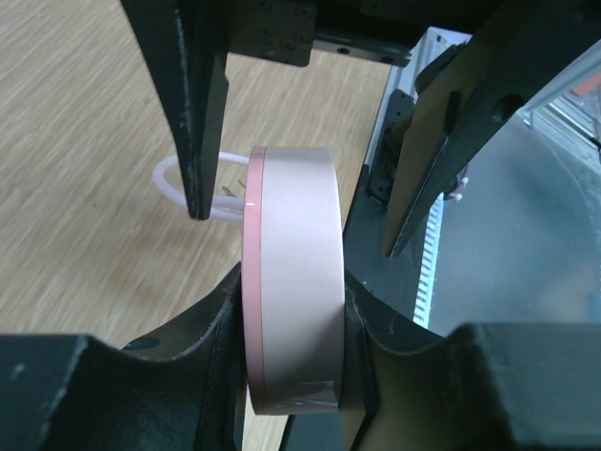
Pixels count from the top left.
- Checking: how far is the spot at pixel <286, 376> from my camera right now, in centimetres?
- Around 10.5cm.
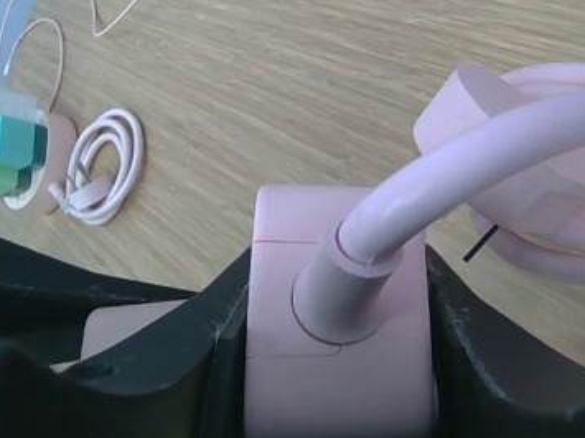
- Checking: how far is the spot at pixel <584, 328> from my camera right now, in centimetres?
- Around 27.0cm.
